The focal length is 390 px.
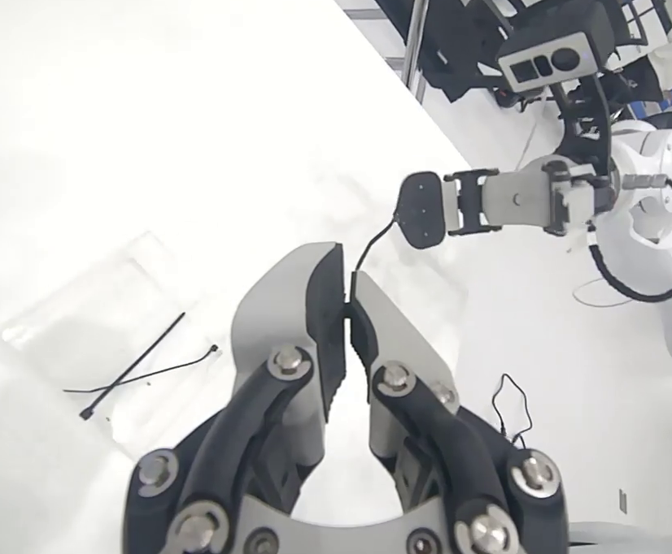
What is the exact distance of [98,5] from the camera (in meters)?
0.286

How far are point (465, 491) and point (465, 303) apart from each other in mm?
462

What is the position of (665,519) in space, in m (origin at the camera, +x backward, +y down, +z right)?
(-2.773, 1.884, 2.541)

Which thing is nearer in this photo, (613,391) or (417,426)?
(417,426)

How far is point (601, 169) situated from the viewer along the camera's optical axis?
0.288 metres

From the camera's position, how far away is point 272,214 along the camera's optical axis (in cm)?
34.6

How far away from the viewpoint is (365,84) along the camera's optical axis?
489 mm

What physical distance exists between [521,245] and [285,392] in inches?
106.04

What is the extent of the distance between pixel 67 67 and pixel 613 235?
463 millimetres

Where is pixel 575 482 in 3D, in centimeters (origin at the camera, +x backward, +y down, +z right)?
(-212.7, 116.8, 135.5)

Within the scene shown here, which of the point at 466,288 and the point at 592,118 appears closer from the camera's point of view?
the point at 592,118

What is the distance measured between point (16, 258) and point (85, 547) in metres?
0.165

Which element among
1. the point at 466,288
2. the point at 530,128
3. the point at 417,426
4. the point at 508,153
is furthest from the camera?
the point at 530,128

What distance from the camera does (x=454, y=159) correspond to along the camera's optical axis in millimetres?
588

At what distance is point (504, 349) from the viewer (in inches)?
80.65

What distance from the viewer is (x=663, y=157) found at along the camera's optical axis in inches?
12.24

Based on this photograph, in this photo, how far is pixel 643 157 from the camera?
1.019 ft
